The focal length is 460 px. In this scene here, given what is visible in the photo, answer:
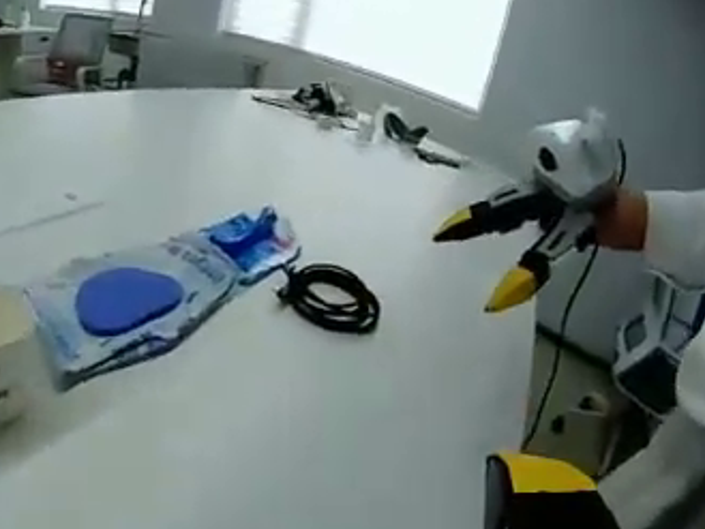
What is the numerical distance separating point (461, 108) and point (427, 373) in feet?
6.928

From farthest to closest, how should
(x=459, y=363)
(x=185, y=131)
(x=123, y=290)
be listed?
(x=185, y=131) > (x=459, y=363) > (x=123, y=290)

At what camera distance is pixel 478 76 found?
2208 millimetres

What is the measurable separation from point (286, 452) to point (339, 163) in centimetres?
82.7

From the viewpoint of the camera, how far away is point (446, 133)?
2.353 meters

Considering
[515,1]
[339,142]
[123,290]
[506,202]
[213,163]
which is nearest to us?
[123,290]

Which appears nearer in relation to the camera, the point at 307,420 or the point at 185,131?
the point at 307,420

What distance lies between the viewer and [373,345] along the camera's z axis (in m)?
0.466

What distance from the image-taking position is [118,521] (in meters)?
0.209

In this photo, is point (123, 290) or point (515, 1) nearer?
point (123, 290)

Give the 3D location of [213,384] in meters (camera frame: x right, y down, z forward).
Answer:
(-0.108, 0.096, 0.339)

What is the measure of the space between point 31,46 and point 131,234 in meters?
3.298

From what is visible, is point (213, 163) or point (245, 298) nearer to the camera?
point (245, 298)

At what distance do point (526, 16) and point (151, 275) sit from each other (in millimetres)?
2334

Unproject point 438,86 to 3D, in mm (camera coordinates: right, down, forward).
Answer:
(506, -944, 2304)

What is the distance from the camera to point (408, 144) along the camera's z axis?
1.619 m

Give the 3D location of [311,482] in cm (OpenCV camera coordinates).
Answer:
(-2.2, 15.4, 29.3)

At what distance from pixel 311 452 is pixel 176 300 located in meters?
0.189

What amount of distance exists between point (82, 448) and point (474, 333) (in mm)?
465

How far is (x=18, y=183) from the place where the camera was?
1.611 ft

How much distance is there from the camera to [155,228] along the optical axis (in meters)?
0.513

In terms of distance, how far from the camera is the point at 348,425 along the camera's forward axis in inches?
14.02

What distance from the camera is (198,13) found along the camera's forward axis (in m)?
2.612
